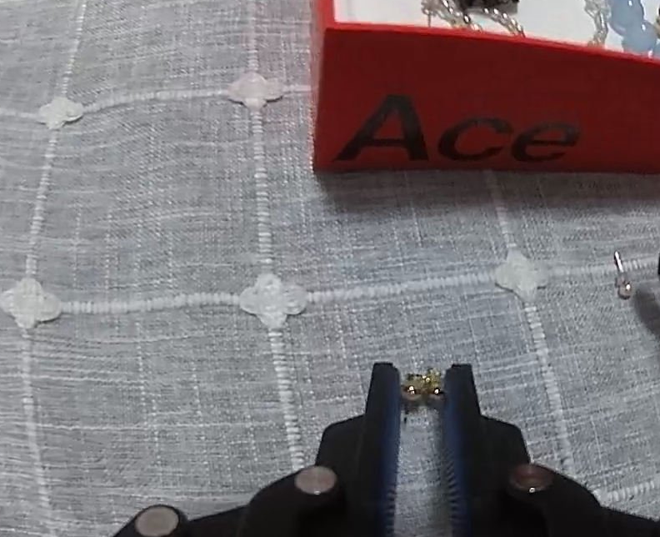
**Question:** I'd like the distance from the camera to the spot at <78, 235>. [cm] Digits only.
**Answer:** 14.0

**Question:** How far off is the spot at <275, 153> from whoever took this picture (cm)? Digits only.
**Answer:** 15.4

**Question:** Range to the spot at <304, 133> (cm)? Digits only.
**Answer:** 15.7

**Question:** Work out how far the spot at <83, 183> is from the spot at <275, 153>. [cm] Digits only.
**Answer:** 6.2

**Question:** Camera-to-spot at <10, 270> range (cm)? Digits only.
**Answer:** 13.4

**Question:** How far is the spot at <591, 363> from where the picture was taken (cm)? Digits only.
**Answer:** 13.3

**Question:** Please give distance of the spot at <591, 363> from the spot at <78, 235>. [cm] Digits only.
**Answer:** 15.4

